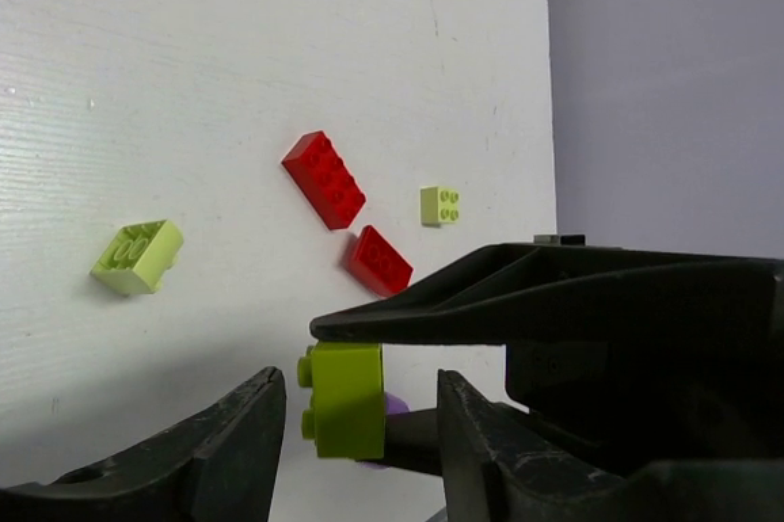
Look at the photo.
Should a person facing the camera turn right to look at the lime-green lego at [140, 254]?
Options: no | yes
=> yes
From the camera's viewpoint, should the lime-green brick at [438, 201] be moved right or left to close the sideways gap to the lime-green lego at [140, 254]?
Options: left | right
=> left
